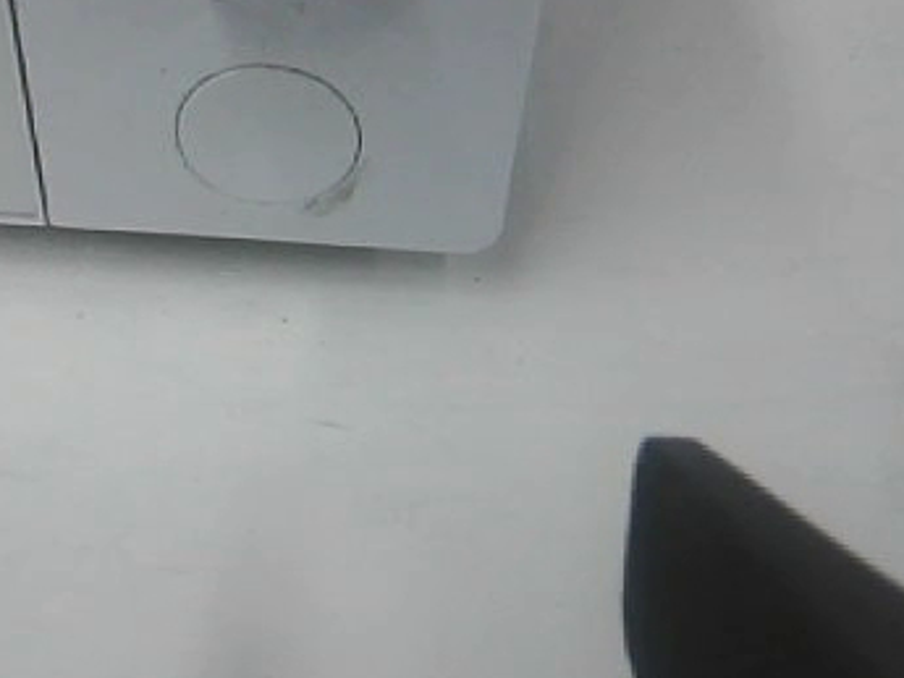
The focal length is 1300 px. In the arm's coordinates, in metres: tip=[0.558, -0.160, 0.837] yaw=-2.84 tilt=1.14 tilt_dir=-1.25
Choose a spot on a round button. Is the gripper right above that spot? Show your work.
Round button: pixel (265, 134)
Where the gripper would land: below the picture
Gap right in the picture ≈ 0.001 m
Gap up in the picture ≈ 0.120 m
Picture right, in the arm's axes = (cos(yaw), sin(yaw)) = (cos(-2.84), sin(-2.84)) = (-0.955, -0.297)
Picture up, in the arm's axes = (-sin(yaw), cos(yaw)) = (0.297, -0.955)
Move = gap right · picture right + gap up · picture up = 0.001 · (-0.955, -0.297) + 0.120 · (0.297, -0.955) = (0.035, -0.115) m
Target = tip + move = (0.558, -0.160) + (0.035, -0.115) = (0.593, -0.275) m
Distance to move = √(0.035² + (-0.115)²) = 0.120 m
Lined up (within 0.02 m)? 0.120 ≥ 0.02, so no
